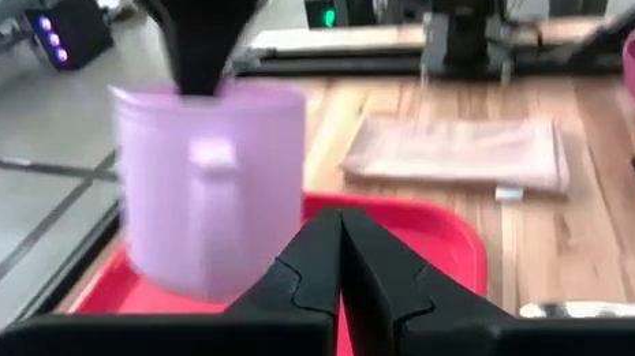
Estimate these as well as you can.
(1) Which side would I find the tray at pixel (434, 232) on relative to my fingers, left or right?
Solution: right
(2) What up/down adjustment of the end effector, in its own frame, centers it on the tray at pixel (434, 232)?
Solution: down: 16.4 cm
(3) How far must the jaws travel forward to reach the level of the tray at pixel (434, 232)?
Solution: 28.1 cm
